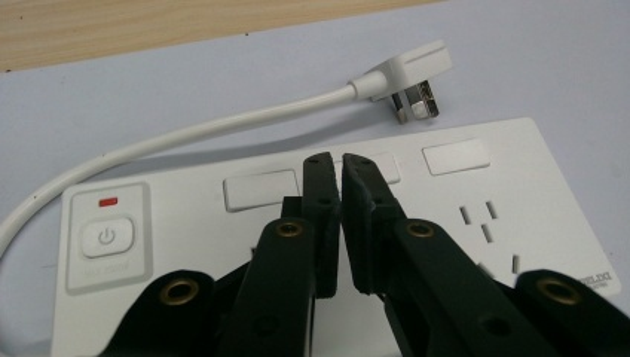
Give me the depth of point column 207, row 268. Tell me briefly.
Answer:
The depth is 0.119 metres.
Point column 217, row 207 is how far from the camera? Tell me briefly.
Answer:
About 0.128 metres.
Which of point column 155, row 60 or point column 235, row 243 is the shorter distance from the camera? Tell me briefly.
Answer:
Point column 235, row 243 is in front.
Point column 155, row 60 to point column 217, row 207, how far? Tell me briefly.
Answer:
Close to 0.109 metres.
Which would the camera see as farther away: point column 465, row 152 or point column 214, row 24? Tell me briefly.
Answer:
Looks like point column 214, row 24.
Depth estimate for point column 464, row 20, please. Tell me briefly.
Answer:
Roughly 0.216 metres from the viewpoint.
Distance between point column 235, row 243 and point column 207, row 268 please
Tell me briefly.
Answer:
Straight line: 0.013 metres.
